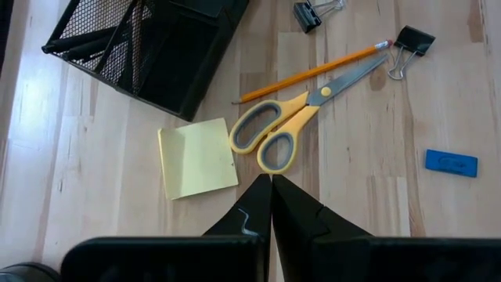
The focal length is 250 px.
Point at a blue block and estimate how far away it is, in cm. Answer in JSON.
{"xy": [444, 161], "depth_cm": 25.0}
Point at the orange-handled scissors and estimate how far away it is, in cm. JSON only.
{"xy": [301, 106], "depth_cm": 27.4}
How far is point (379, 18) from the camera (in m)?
0.283
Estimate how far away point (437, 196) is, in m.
0.249
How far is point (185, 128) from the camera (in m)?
0.288
